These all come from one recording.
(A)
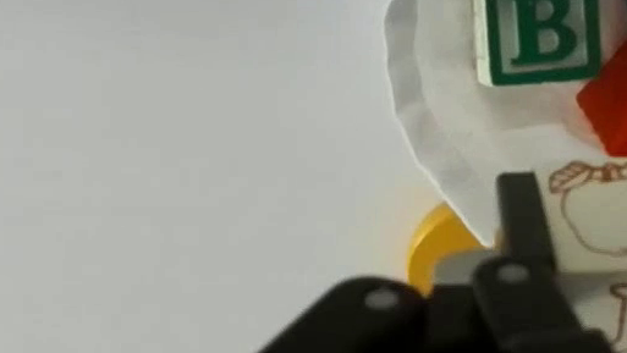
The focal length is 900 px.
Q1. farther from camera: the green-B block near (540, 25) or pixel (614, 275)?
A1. the green-B block near (540, 25)

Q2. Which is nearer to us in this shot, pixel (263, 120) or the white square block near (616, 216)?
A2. the white square block near (616, 216)

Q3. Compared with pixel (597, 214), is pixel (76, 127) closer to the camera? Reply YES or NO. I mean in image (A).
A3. NO

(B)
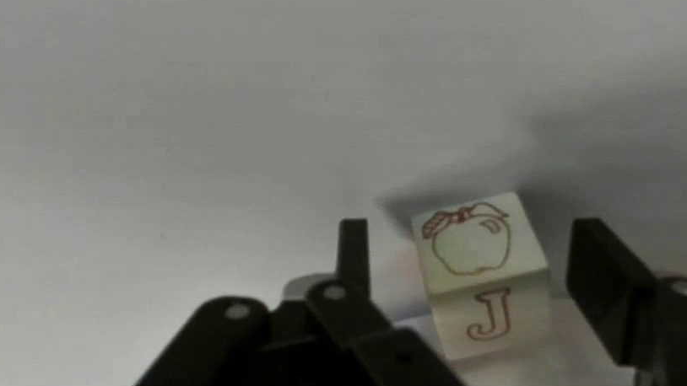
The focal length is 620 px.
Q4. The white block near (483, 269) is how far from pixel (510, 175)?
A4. 2.9cm

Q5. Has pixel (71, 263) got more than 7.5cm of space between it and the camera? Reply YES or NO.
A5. YES

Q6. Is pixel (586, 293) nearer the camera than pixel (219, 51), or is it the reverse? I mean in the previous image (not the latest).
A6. pixel (586, 293)

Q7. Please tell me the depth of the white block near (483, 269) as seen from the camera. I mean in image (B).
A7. 15.2cm

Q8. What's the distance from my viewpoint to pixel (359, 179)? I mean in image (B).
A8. 16.3cm

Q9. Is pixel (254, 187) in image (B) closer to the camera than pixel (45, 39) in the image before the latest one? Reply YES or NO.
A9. YES

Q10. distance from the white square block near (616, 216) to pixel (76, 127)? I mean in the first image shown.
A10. 18.8cm

